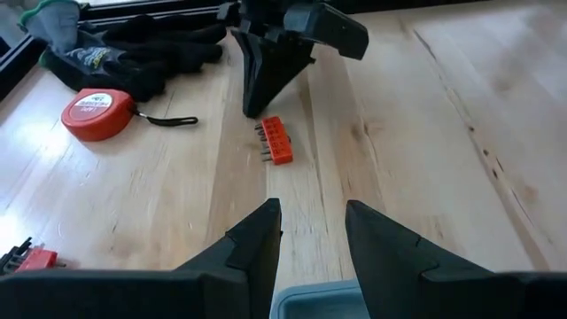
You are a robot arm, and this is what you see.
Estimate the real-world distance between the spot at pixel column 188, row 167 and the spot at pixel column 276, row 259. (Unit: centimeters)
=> around 17.3 cm
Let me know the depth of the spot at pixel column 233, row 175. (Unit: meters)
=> around 0.237 m
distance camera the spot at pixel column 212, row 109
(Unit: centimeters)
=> around 29.1 cm
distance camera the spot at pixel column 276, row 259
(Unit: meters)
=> around 0.096 m
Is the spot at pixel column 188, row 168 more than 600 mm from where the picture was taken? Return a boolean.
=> false
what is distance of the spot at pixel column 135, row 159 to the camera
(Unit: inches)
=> around 10.2 in
